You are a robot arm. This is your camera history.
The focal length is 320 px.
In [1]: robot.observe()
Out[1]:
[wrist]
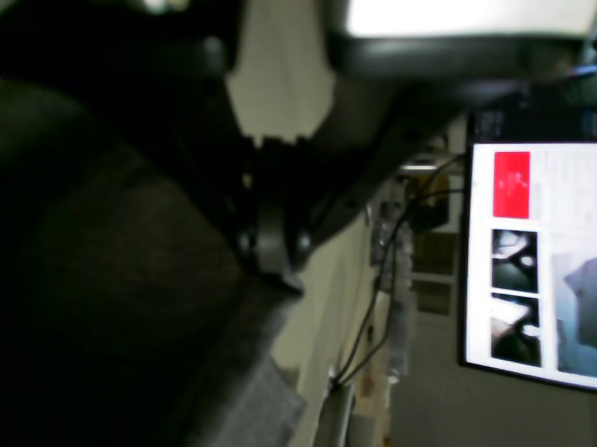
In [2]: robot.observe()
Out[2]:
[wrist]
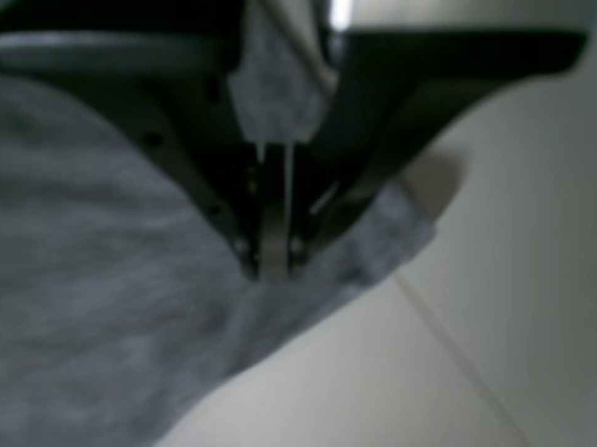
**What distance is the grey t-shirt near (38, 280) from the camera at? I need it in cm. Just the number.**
12.7

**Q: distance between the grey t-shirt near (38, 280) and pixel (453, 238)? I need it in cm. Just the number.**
18.0

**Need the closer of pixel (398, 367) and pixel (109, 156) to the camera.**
pixel (109, 156)

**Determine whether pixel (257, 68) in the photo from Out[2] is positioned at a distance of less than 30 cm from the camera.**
yes

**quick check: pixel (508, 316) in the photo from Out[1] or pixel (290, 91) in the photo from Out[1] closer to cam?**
pixel (290, 91) in the photo from Out[1]

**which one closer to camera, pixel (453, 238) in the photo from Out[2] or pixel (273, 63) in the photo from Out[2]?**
pixel (273, 63) in the photo from Out[2]

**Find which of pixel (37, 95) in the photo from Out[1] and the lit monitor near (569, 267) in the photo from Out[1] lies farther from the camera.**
lit monitor near (569, 267) in the photo from Out[1]

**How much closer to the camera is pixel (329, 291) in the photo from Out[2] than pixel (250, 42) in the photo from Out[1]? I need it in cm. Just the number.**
10.4

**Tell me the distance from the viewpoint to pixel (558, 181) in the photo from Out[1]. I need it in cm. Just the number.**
59.0

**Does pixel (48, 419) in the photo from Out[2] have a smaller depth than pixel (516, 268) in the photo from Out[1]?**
yes

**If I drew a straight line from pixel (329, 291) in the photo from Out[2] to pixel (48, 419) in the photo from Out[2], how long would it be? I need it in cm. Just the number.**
12.9

